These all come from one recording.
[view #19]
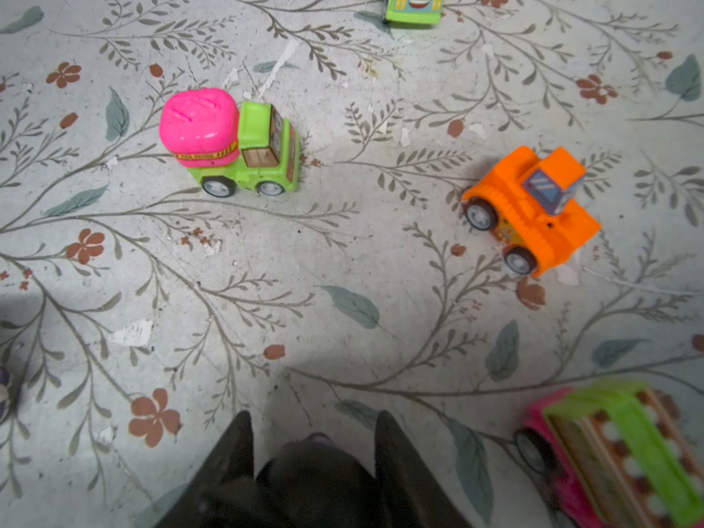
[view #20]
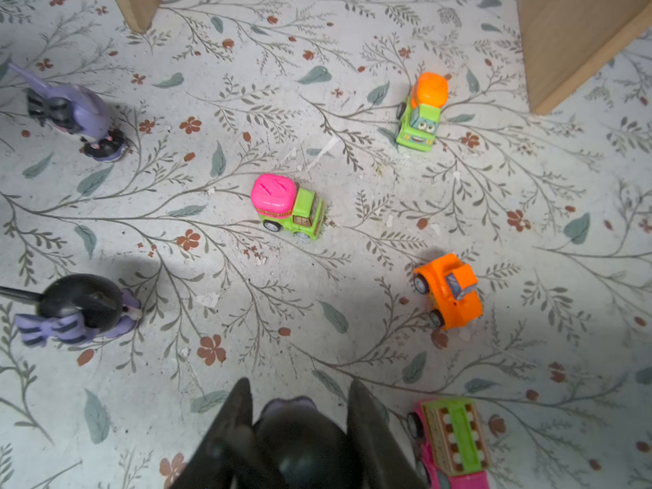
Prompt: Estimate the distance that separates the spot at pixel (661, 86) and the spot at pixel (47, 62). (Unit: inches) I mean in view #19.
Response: 12.8 inches

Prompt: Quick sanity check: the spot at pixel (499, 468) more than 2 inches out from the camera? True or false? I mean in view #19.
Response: true

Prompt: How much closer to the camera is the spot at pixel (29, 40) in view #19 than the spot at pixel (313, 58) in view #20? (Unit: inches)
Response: 4.7 inches

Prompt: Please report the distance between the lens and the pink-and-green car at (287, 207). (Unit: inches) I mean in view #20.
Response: 6.9 inches

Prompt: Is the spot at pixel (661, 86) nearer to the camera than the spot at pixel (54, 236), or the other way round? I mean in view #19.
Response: the spot at pixel (54, 236)

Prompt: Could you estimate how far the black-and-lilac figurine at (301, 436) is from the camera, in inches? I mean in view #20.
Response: 2.8 inches

